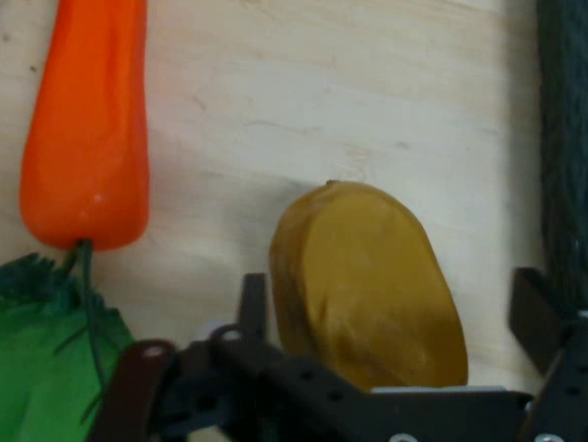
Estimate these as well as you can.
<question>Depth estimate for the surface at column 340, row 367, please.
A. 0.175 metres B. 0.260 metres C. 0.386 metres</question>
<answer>A</answer>
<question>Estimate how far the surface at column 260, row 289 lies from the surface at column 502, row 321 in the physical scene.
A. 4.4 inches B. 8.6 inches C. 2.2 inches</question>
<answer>A</answer>
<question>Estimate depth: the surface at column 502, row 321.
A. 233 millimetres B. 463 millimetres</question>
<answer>A</answer>
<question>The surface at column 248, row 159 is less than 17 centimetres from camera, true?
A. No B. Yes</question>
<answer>A</answer>
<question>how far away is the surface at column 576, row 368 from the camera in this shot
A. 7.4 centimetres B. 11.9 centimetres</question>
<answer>B</answer>
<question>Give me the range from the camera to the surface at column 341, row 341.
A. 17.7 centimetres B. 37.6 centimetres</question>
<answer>A</answer>
